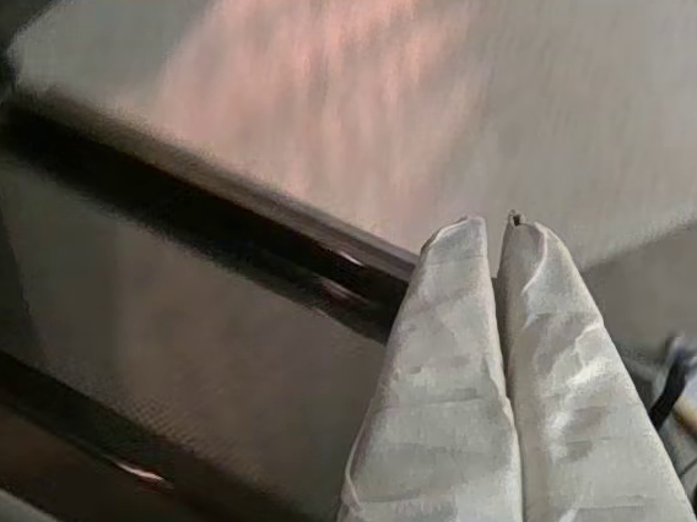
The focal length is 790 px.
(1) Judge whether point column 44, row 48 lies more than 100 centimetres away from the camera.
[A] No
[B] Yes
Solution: [A] No
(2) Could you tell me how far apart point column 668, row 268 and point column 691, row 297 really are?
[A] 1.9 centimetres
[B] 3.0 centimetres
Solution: [A] 1.9 centimetres
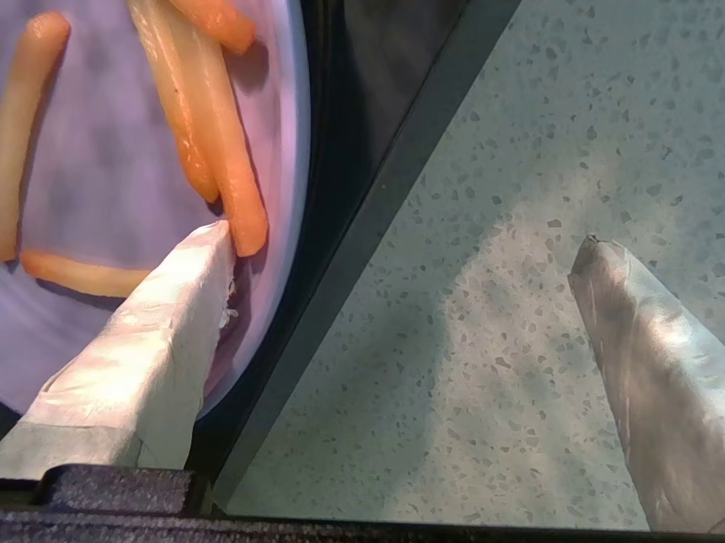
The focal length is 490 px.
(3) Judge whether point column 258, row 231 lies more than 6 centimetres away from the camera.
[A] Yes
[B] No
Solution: [A] Yes
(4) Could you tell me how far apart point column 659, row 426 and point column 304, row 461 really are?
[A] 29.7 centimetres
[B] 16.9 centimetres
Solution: [B] 16.9 centimetres
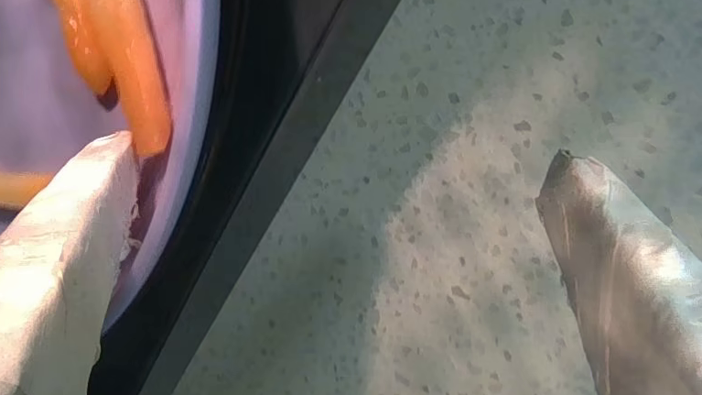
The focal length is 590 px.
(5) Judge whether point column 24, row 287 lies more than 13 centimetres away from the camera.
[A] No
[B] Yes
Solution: [A] No
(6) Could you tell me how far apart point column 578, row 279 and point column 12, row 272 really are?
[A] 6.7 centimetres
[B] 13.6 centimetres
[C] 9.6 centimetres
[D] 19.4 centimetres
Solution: [C] 9.6 centimetres
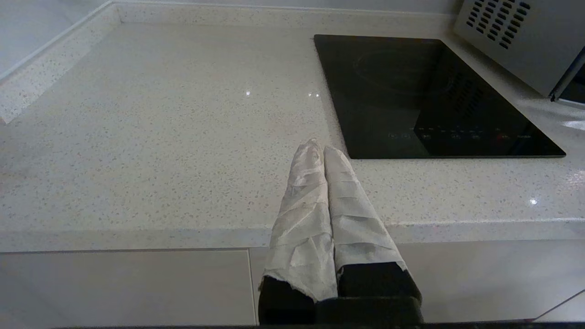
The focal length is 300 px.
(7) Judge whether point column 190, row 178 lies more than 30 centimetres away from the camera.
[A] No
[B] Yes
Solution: [B] Yes
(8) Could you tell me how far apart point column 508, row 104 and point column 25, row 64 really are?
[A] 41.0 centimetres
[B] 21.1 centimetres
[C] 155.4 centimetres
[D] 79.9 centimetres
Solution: [D] 79.9 centimetres
